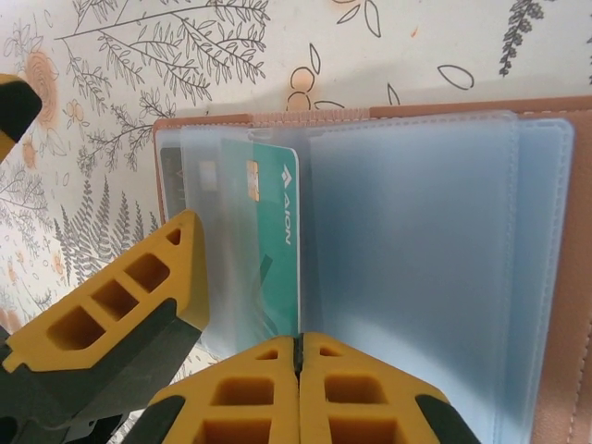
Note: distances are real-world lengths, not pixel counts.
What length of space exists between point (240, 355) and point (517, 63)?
90 mm

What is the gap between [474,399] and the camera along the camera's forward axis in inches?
3.86

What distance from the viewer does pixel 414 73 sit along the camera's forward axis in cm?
9.5

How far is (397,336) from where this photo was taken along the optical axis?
4.25 inches

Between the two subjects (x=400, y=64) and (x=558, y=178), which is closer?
(x=558, y=178)

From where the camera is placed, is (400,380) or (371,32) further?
(371,32)

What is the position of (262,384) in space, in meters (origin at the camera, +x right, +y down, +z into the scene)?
(-0.007, 0.032, 0.071)

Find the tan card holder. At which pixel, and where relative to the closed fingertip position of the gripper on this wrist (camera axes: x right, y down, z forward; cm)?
(555,277), offset (5.8, -2.1, -1.2)

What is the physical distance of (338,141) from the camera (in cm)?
10.7

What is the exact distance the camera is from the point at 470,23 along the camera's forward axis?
3.38 inches

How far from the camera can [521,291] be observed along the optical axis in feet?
0.281

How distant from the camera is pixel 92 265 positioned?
233mm

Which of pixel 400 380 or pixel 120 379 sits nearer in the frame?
pixel 400 380

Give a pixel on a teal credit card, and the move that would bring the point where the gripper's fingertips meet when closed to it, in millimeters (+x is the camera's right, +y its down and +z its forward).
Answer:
(273, 240), offset (-8, -28, 17)

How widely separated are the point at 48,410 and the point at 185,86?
119 mm

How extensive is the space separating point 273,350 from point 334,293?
4.3 cm

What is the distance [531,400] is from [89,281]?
4.69 inches

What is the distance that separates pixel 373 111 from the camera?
104 millimetres

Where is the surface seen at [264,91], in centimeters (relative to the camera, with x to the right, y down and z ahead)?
(-1.1, -4.5, 12.5)
